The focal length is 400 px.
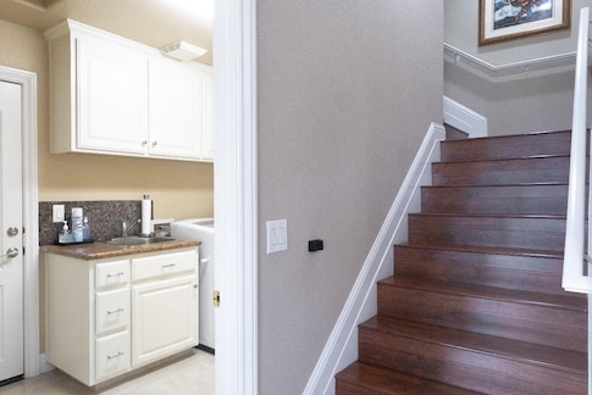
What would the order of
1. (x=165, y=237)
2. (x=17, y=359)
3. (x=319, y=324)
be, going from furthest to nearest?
(x=165, y=237), (x=17, y=359), (x=319, y=324)

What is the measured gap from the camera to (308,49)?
5.72 feet

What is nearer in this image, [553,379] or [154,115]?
[553,379]

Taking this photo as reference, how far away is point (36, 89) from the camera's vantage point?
2.73 metres

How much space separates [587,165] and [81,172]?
3475mm

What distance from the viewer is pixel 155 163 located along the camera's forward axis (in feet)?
11.4

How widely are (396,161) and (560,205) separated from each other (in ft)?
3.14

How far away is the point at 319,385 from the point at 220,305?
71 cm

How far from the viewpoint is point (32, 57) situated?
273 cm

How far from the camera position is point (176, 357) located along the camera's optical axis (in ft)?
9.93

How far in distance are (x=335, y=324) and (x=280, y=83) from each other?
115cm

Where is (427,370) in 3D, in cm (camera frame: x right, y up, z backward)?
(62, -82, -191)

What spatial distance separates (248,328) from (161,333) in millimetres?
1695

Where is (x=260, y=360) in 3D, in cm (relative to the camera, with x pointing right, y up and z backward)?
(-14, -61, -148)

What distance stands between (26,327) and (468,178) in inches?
129

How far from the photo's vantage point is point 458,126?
388cm

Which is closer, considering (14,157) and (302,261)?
(302,261)

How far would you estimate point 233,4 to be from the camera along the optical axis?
138 centimetres

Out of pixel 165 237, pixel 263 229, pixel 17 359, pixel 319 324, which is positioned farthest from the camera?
pixel 165 237

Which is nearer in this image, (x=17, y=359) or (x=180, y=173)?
(x=17, y=359)

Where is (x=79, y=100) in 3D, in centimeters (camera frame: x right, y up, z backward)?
(-149, 67, -266)

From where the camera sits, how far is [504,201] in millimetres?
2594

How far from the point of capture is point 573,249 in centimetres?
136
